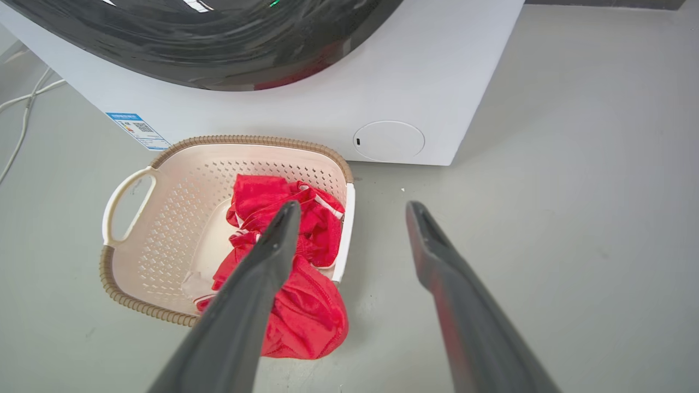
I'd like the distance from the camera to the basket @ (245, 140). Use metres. Estimated at 0.413 metres.
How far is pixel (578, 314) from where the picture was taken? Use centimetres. Depth: 38.5 centimetres.
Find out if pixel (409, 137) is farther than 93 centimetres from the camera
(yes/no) no
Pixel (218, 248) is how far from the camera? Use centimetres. 48.5 centimetres, roughly.
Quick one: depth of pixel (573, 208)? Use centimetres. That's 46.2 centimetres.
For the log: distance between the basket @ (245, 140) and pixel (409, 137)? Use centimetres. Just about 25.9 centimetres.
